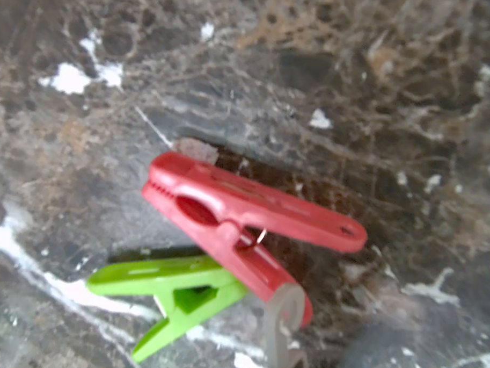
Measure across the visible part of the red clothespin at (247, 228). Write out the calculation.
Physical span ≈ 2.3 cm
Edge pixels: (231, 273), (264, 186)
Span in pixels = √((264 - 231)² + (273 - 186)²) = 93 px
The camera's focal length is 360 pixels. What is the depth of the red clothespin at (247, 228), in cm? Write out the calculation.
Depth = focal length · physical span / span in pixels = 360 · 2.3 / 93 = 8.9 cm
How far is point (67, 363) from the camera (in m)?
0.14
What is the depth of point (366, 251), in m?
0.10
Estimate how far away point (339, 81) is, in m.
0.09
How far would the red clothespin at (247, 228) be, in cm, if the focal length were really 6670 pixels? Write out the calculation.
Depth = focal length · physical span / span in pixels = 6670 · 2.3 / 93 = 165.0 cm
